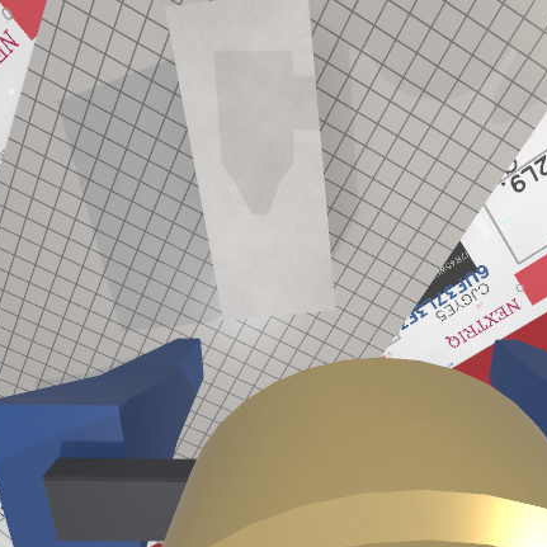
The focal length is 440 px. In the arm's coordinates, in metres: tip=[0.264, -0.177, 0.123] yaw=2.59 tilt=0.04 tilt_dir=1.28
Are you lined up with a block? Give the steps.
Block: at (257, 151)
Spot straight below the gripper: (327, 242)
Error right in the image ≈ -0.034 m
Error up in the image ≈ 0.058 m
Image right, in the arm's axes = (cos(yaw), sin(yaw)) = (cos(2.59), sin(2.59)) = (-0.852, 0.524)
Image up, in the arm's axes = (-sin(yaw), cos(yaw)) = (-0.524, -0.852)
Move = error right · image right + error up · image up = -0.034 · (-0.852, 0.524) + 0.058 · (-0.524, -0.852) = (-0.001, -0.067) m
Goal = tip + move = (0.264, -0.177) + (-0.001, -0.067) = (0.263, -0.244) m
Distance to move = √((-0.001)² + (-0.067)²) = 0.067 m
Lined up (within 0.02 m)? 0.067 ≥ 0.02, so no
